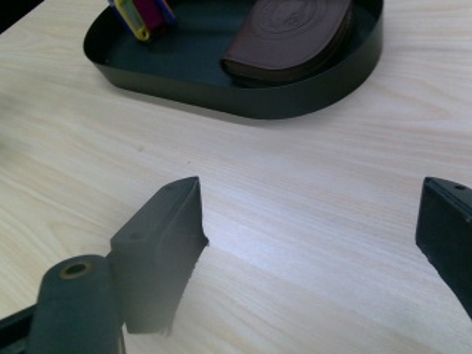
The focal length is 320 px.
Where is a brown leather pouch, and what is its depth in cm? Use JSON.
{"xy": [294, 33], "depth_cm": 23.4}
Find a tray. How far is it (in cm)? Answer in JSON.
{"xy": [167, 59], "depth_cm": 31.1}
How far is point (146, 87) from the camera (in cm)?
27.6
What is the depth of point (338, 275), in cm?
16.4
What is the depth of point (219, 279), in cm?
17.7
